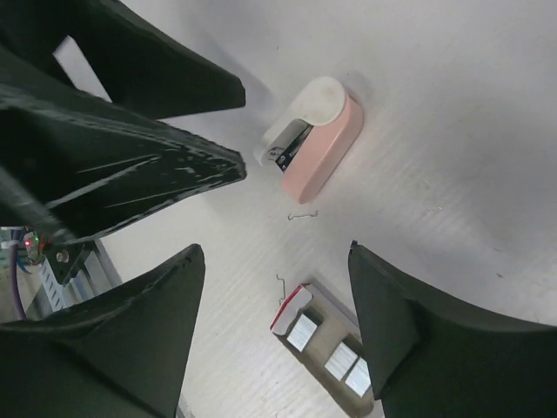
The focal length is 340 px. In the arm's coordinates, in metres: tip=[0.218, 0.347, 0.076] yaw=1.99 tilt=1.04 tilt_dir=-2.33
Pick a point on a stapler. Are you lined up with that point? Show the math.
Stapler: at (313, 144)
Spot straight below the gripper: (331, 245)
Error right in the image ~ 0.000 m
Error up in the image ~ 0.055 m
Image right, in the arm's axes = (cos(yaw), sin(yaw)) = (cos(1.99), sin(1.99)) = (-0.407, 0.913)
Image up, in the arm's axes = (-sin(yaw), cos(yaw)) = (-0.913, -0.407)
Move = error right * image right + error up * image up = 0.000 * (-0.407, 0.913) + 0.055 * (-0.913, -0.407) = (-0.050, -0.022) m
Goal = tip + move = (0.218, 0.347) + (-0.050, -0.022) = (0.168, 0.325) m
Length of the move = sqrt((-0.050)**2 + (-0.022)**2) = 0.055 m
Lined up (within 0.02 m)? 0.055 >= 0.02, so no
